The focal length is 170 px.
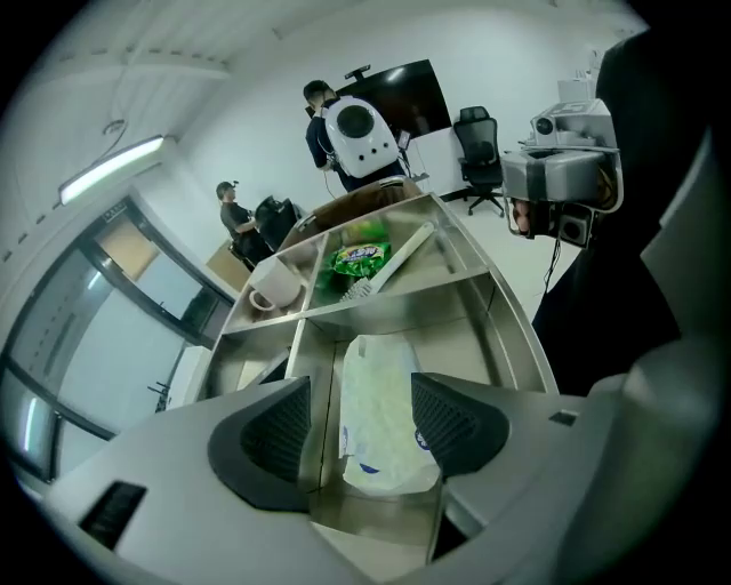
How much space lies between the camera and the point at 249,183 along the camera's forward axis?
207.6 centimetres

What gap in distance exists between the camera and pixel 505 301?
0.14 metres

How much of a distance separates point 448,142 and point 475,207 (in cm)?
96.1

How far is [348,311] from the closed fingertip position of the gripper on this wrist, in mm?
100

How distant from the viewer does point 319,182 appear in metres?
2.21

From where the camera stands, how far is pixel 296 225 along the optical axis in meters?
0.61

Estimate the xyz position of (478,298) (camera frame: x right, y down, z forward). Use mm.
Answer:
(134, 11, 180)

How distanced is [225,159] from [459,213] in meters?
3.41

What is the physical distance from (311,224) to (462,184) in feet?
8.39

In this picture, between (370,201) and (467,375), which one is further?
(370,201)

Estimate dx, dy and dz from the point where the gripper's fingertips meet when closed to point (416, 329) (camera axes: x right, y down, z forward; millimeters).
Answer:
(64, 2, 117)

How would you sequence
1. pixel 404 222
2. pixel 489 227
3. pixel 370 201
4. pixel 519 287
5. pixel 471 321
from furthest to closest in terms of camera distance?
pixel 489 227 → pixel 519 287 → pixel 370 201 → pixel 404 222 → pixel 471 321

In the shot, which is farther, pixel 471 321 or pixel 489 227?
pixel 489 227

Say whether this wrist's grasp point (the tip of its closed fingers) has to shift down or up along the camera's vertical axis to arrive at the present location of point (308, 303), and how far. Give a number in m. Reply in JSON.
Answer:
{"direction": "up", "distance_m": 0.034}

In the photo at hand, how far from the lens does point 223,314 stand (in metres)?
2.45

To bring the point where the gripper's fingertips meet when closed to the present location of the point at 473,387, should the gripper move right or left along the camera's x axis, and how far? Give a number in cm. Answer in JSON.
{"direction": "right", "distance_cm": 3.6}

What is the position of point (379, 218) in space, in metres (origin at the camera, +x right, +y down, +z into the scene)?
(0.033, -0.142, 0.331)

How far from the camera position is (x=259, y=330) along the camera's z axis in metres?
0.25

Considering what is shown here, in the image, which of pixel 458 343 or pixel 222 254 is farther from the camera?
pixel 222 254

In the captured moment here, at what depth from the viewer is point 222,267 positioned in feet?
7.46

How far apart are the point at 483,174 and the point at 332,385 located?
261.8 centimetres

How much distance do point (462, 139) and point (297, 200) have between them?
94.82 inches

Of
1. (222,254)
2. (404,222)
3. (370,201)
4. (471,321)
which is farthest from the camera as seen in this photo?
(222,254)

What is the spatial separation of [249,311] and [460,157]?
2.90 meters

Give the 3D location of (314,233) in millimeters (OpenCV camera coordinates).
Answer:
(-195, -223, 659)

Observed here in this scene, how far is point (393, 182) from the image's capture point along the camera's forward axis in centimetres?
55.9

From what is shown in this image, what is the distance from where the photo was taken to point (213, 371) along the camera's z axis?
25.6 cm
